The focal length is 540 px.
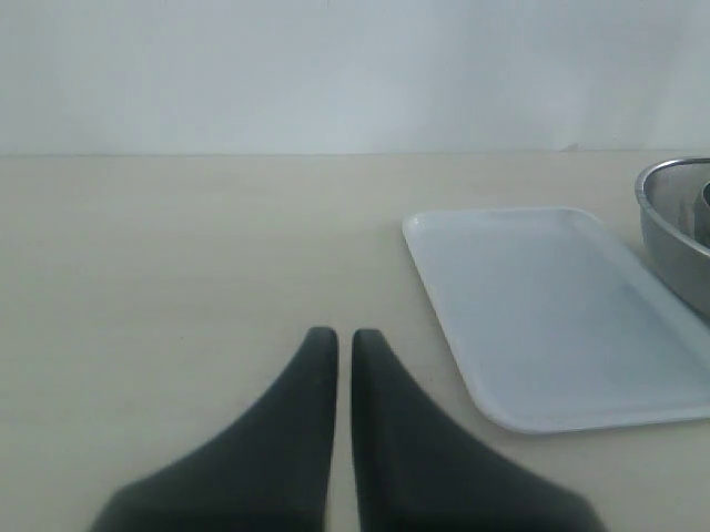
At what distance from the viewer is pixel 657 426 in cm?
33.2

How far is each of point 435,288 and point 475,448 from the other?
1.207 feet

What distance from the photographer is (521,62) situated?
0.642 meters

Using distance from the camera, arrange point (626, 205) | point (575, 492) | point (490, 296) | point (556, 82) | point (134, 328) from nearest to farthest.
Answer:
point (575, 492) < point (134, 328) < point (490, 296) < point (626, 205) < point (556, 82)

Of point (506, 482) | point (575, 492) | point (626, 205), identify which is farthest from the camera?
point (626, 205)

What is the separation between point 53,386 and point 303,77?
419 mm

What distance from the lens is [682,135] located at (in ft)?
2.348

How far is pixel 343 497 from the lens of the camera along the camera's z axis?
0.938 ft

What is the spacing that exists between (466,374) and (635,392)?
0.107 meters

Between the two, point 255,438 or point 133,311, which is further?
point 133,311

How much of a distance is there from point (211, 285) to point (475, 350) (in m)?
0.210

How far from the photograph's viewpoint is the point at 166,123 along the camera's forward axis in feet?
2.113

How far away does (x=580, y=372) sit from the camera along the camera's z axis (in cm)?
36.7

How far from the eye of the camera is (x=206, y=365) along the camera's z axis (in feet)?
1.188

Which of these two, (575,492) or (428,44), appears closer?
(575,492)

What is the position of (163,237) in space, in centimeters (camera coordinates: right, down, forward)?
(-17.2, -0.3, 49.7)

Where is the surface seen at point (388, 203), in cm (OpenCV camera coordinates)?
(3.7, -4.0, 57.1)

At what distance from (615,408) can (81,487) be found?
0.309 m

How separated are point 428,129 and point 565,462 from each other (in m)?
0.454

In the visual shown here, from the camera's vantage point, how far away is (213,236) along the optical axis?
19.74 inches

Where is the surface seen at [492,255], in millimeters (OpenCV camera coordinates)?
(123, 13, 486)

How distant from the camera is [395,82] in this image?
64.2 centimetres

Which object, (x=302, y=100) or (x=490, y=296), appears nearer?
(x=490, y=296)
